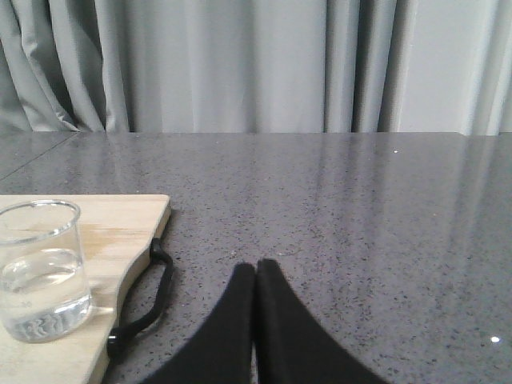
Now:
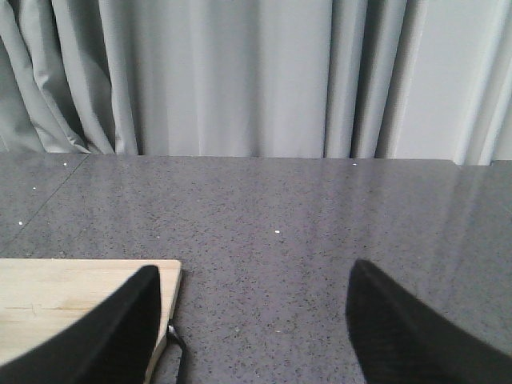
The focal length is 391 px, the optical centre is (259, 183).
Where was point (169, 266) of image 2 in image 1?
[155, 199]
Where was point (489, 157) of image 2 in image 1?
[496, 128]
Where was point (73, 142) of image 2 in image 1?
[61, 118]
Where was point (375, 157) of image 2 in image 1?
[378, 131]
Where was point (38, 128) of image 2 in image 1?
[25, 105]
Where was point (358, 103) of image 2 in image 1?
[357, 74]
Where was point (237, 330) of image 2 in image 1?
[232, 252]
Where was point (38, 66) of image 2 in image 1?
[27, 32]
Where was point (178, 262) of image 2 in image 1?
[167, 196]
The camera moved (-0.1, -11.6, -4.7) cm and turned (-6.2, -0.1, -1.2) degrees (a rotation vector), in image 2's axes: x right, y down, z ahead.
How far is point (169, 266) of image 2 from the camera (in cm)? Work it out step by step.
Match in image 1: (155, 199)
Lens distortion: small
With the camera's turn undone = (155, 199) rotated by (6.2, 0.1, 1.2) degrees = (156, 154)
Disparity in y = 154 - 266 = -112 px
Pixels from centre = 154 - 183 = -29 px
Depth = (focal length · move down - pixels from centre · move ahead) / disparity = (391 · (-11.6) - (-29) · (-4.7)) / (-112) = (-4535.6 - 136.3) / (-112) = -4671.9 / (-112) = 41.7 cm
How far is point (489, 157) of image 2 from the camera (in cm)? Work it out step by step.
Match in image 1: (496, 128)
Lens distortion: small
With the camera's turn undone = (496, 128) rotated by (6.2, 0.1, 1.2) degrees = (503, 89)
Disparity in y = 89 - 157 = -68 px
Pixels from centre = 89 - 183 = -94 px
Depth = (focal length · move down - pixels from centre · move ahead) / disparity = (391 · (-11.6) - (-94) · (-4.7)) / (-68) = (-4535.6 - 441.8) / (-68) = -4977.4 / (-68) = 73.2 cm
